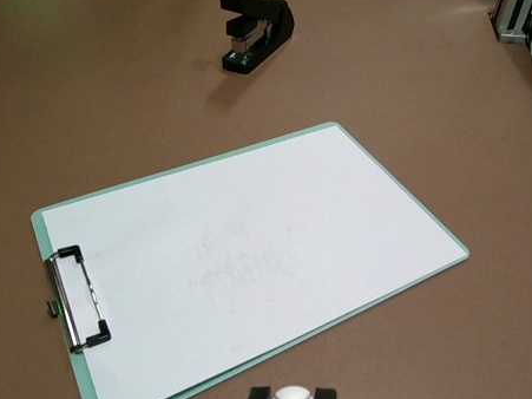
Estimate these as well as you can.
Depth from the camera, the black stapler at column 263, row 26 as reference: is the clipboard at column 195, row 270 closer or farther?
closer
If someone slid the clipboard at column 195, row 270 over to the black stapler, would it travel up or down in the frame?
up
